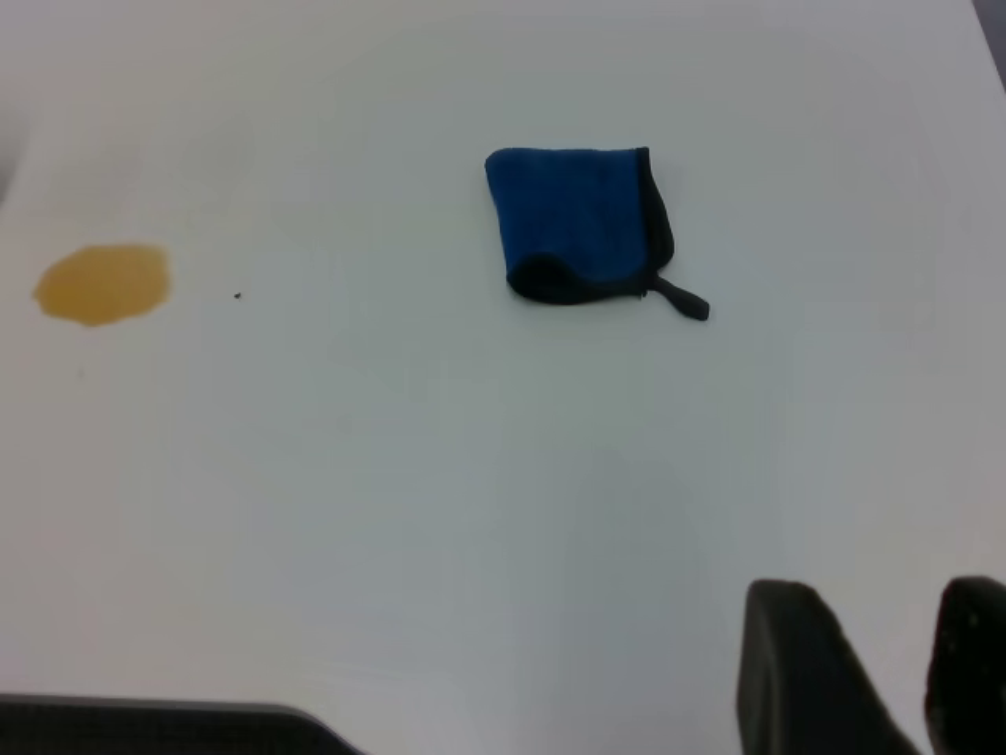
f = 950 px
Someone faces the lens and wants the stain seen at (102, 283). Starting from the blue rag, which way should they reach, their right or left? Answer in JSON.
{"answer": "right"}
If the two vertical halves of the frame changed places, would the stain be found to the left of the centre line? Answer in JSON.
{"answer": "no"}
